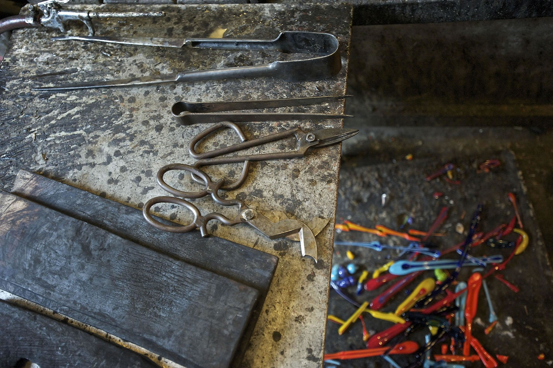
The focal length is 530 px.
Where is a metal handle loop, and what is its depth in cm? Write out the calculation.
Position in the image: (217, 153)
Opposite edges: (205, 129), (233, 190)
Size in the image = sqrt((233 - 205)**2 + (190 - 129)**2) = 67 px
True size ~ 7.6 cm
Depth = focal length * true size / size in the image = 530 * 7.6 / 67 = 60.1 cm
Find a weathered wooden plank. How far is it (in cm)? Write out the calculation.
Position in the image: (150, 236)
Opposite edges: (15, 181), (272, 276)
Size in the image = sqrt((272 - 15)**2 + (276 - 181)**2) = 274 px
True size ~ 29.5 cm
Depth = focal length * true size / size in the image = 530 * 29.5 / 274 = 57.1 cm
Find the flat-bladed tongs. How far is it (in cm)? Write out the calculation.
Position in the image: (274, 68)
Opposite edges: (33, 88), (338, 53)
Size in the image = sqrt((338 - 33)**2 + (88 - 53)**2) = 307 px
True size ~ 37.9 cm
Depth = focal length * true size / size in the image = 530 * 37.9 / 307 = 65.4 cm
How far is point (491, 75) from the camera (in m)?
0.89
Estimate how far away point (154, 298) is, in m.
0.54
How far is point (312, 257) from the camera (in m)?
0.56
